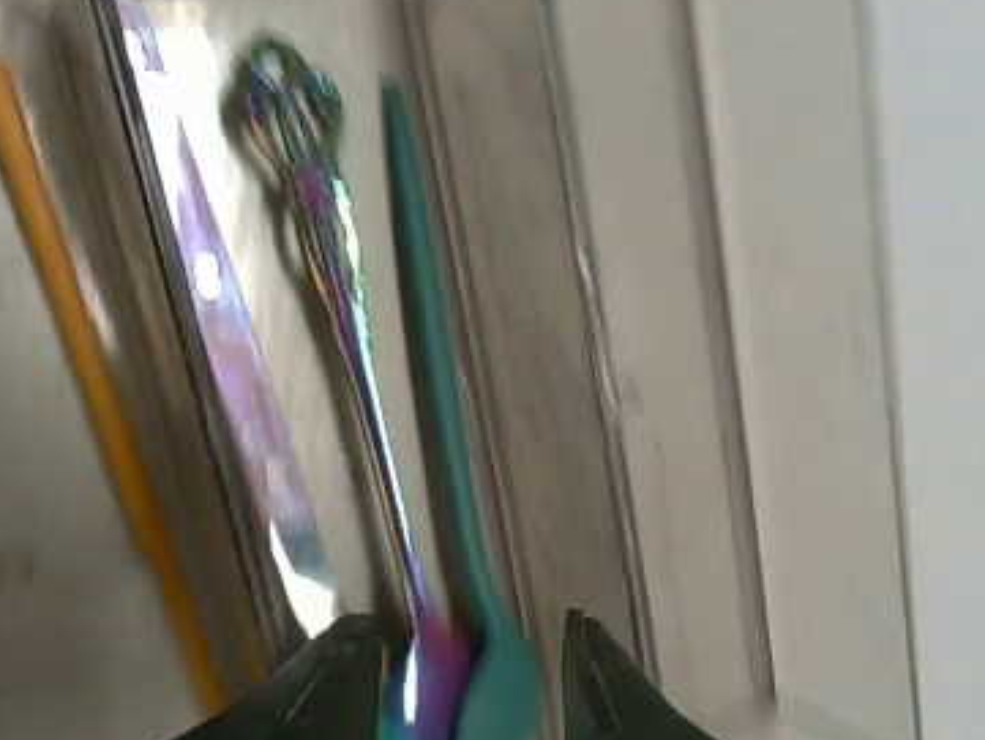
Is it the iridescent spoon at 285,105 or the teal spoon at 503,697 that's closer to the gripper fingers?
teal spoon

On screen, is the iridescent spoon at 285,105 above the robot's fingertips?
yes

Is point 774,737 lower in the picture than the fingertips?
yes

